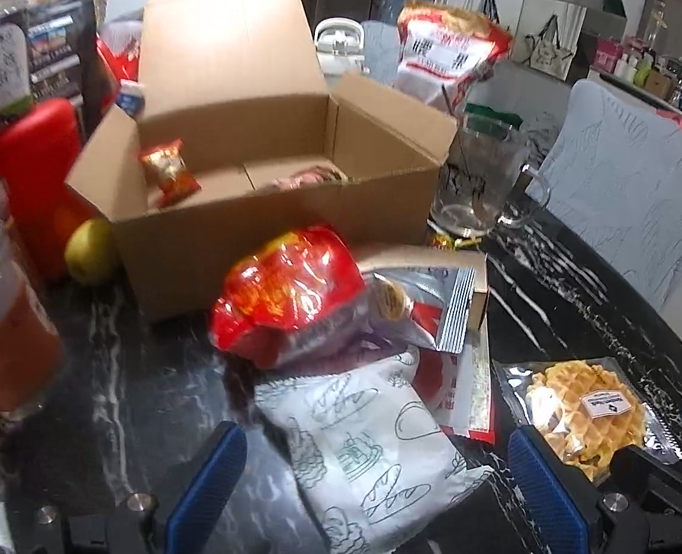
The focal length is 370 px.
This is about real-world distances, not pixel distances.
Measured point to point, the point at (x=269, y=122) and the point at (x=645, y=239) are 0.685 meters apart.
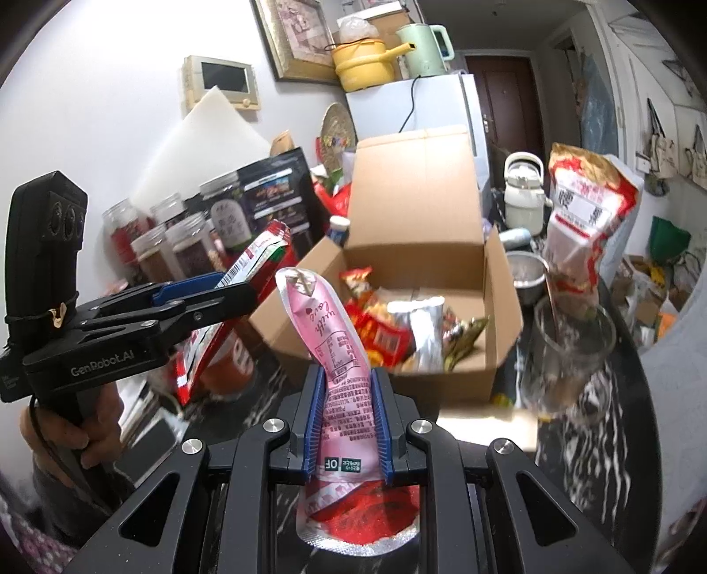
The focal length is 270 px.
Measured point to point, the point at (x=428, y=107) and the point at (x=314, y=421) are 1.081 meters apart.
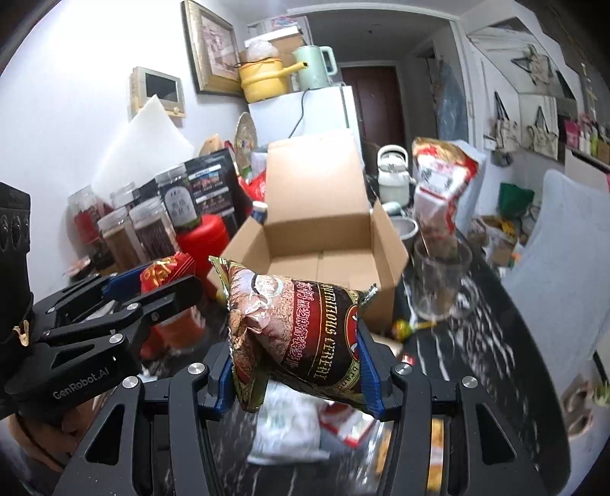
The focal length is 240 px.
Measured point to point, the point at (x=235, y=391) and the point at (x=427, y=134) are 3.532 meters apart.
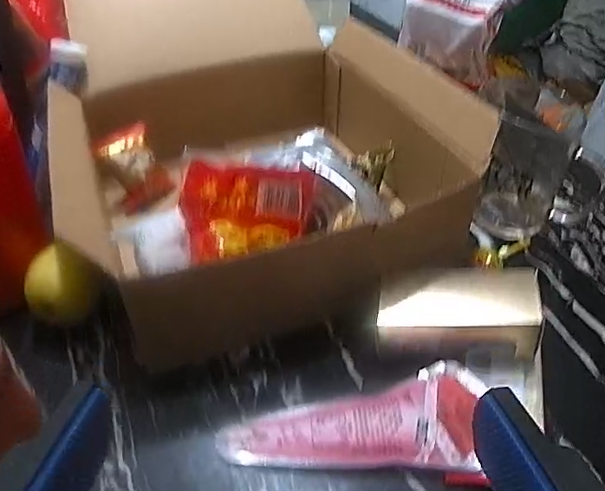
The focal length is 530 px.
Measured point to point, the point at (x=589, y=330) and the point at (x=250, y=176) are 0.263 meters apart.
